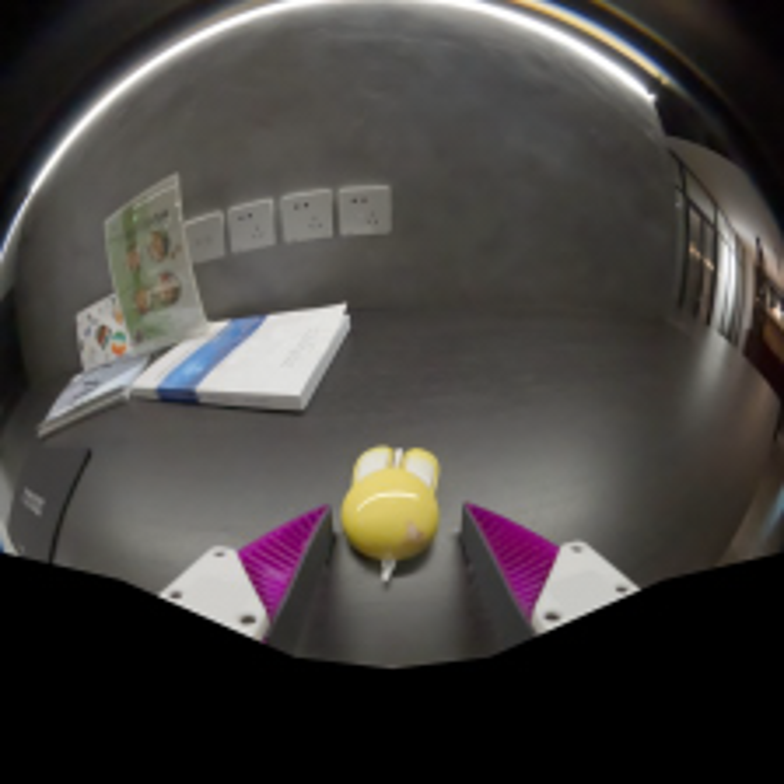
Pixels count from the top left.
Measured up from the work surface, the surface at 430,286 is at 4.2 centimetres.
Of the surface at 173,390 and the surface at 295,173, the surface at 295,173 is higher.
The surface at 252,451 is 0.0 centimetres above the work surface.
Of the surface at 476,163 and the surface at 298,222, the surface at 298,222 is lower.
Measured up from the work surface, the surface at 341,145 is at 32.2 centimetres.
